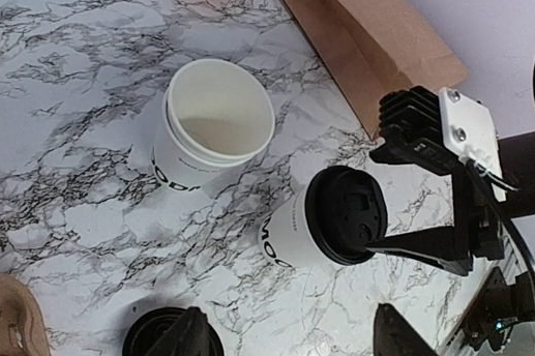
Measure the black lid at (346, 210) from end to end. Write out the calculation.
Real span ~ 8.2 cm
Opposite edges: (346, 167), (346, 264)
Span in pixels = 264 - 167 = 97 px
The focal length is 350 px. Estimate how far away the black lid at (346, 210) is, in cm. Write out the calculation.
Depth = focal length * real span / span in pixels = 350 * 8.2 / 97 = 29.6 cm
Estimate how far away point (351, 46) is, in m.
0.544
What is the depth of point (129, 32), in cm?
39.3
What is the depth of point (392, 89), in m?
0.511
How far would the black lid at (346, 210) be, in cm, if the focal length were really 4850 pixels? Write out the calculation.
Depth = focal length * real span / span in pixels = 4850 * 8.2 / 97 = 410.0 cm
